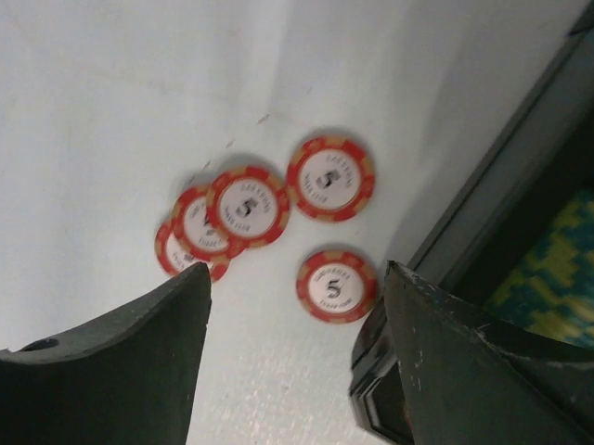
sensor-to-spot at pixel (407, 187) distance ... 6.9 inches
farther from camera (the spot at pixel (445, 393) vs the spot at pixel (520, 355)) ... The spot at pixel (445, 393)
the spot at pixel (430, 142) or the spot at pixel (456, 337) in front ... The spot at pixel (456, 337)
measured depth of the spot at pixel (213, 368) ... 8.9 inches
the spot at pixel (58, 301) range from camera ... 9.0 inches
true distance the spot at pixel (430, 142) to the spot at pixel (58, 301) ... 8.6 inches
